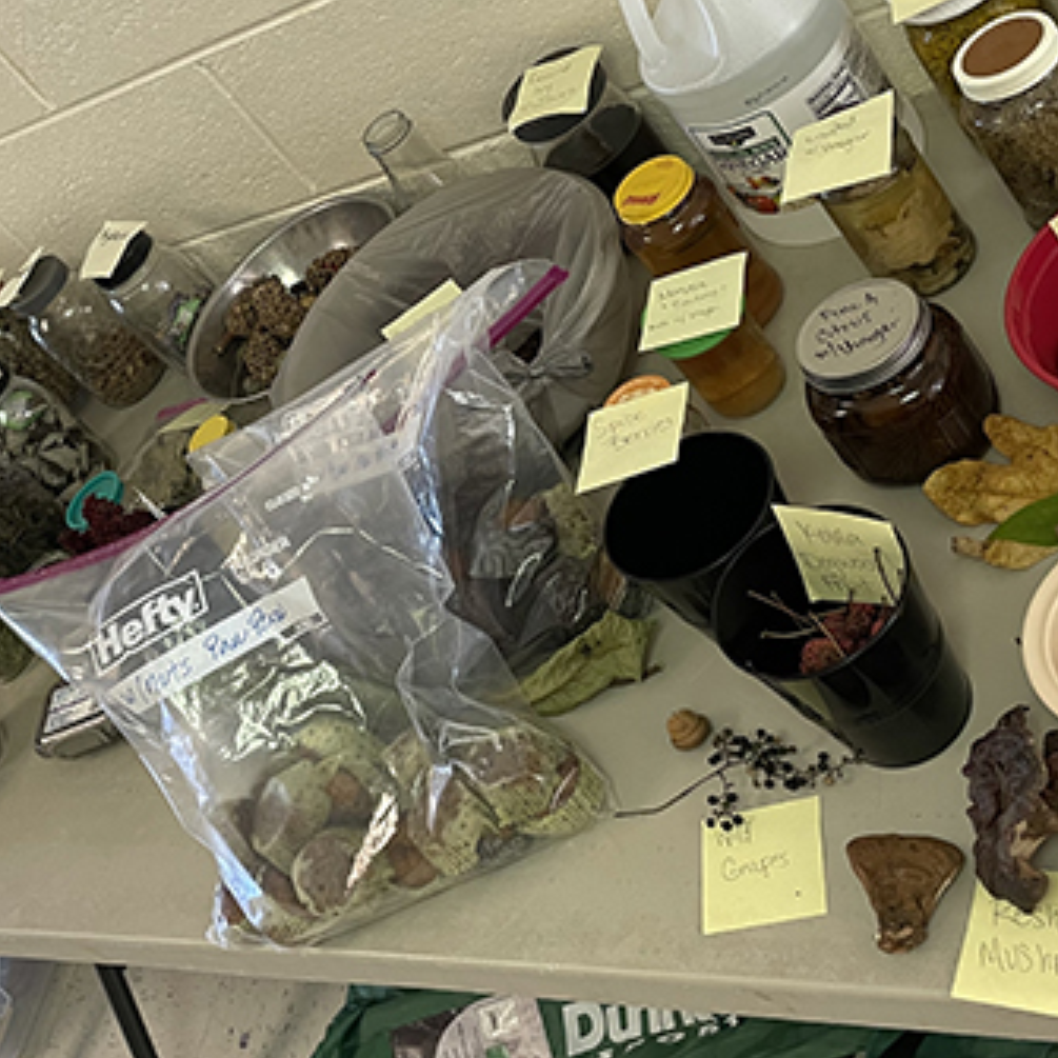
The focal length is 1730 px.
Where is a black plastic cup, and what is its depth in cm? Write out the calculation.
Pixel: (860, 686)
Opposite edges: (721, 582), (961, 731)
Span in the image = √((961 - 721)² + (731 - 582)²) = 282 px
Real span ≈ 14.9 cm
Depth = focal length · real span / span in the image = 1730 · 14.9 / 282 = 91.4 cm
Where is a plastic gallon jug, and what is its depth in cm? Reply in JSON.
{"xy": [743, 48], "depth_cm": 110.8}
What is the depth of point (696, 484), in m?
1.005
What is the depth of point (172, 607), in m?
1.081
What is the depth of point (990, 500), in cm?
100.7
